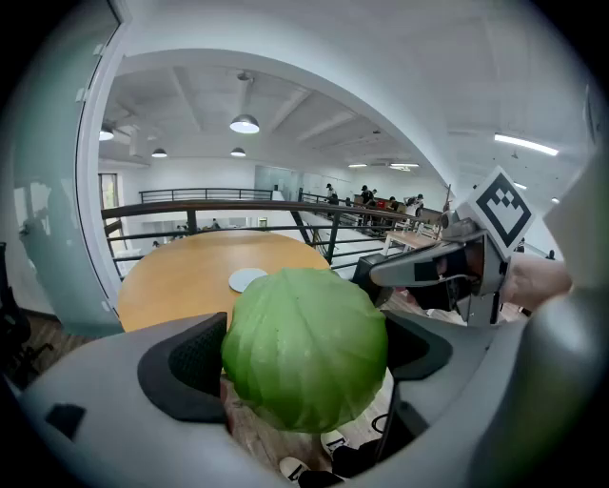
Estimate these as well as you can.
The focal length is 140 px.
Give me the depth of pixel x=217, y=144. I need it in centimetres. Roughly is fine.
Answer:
Roughly 464 cm
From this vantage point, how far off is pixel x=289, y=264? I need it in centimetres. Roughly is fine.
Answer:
Roughly 68 cm
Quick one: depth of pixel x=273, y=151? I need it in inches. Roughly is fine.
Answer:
Roughly 230 in
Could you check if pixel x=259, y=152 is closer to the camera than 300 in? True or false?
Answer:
True
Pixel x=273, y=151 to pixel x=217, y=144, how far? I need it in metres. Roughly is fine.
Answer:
Roughly 2.46 m
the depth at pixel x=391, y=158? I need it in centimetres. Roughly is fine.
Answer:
Roughly 506 cm
